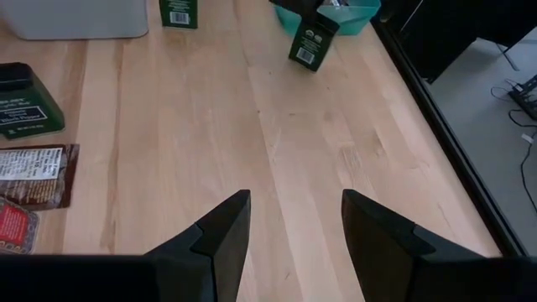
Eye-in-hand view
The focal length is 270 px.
the white bin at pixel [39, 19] in-plane end effector correction: 0.320 m left and 0.096 m up
axial distance tip to the white bin: 0.301 m
